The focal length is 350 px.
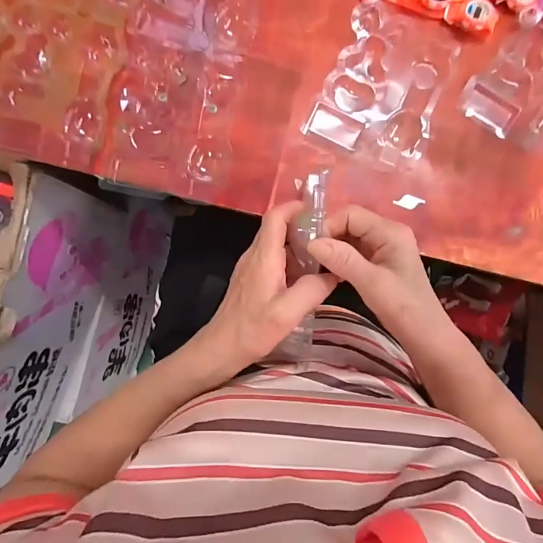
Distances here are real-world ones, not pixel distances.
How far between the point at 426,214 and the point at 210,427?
0.316 meters

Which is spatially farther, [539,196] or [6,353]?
[6,353]

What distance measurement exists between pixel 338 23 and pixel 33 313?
0.572 metres

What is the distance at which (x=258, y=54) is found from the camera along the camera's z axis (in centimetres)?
38.7

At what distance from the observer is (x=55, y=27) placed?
14.98 inches

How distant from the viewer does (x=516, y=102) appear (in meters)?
0.376

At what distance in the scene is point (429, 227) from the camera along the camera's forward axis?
389mm

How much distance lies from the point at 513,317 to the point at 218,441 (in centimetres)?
89.8

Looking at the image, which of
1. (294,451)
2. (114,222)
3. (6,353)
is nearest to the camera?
(294,451)

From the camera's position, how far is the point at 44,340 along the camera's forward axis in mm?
583

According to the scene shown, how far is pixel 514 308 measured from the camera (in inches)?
33.33

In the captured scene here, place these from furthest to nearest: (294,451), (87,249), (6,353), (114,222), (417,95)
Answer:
(114,222), (87,249), (6,353), (417,95), (294,451)

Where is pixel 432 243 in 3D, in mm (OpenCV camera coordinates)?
(184, -34, 387)

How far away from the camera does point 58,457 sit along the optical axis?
11.44 inches

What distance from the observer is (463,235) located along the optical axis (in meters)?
0.388

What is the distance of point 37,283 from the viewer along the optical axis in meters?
0.514

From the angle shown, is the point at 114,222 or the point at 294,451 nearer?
the point at 294,451

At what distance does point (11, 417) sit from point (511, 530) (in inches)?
25.89

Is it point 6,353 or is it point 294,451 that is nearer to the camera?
point 294,451

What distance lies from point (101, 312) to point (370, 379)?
634 mm

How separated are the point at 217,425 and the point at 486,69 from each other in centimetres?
46.4

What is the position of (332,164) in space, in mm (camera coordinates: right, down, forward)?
(72, -126, 393)

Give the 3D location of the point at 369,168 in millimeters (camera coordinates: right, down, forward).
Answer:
(114, -120, 389)
